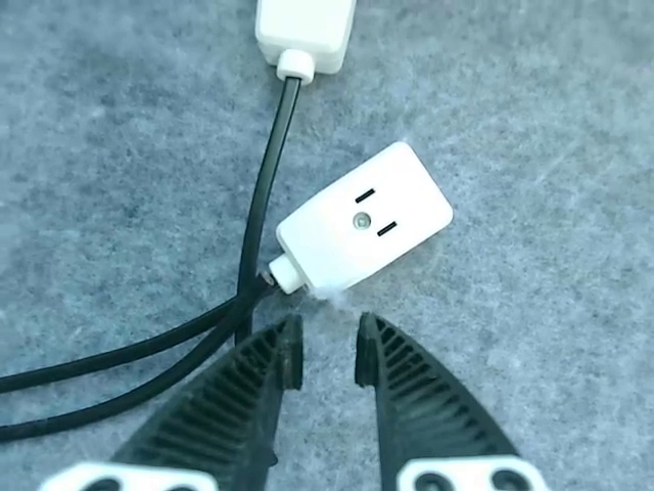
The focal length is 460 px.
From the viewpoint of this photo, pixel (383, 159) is 13.8 cm away.
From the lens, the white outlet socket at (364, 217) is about 13.7 cm away.
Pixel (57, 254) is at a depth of 15.3 cm.
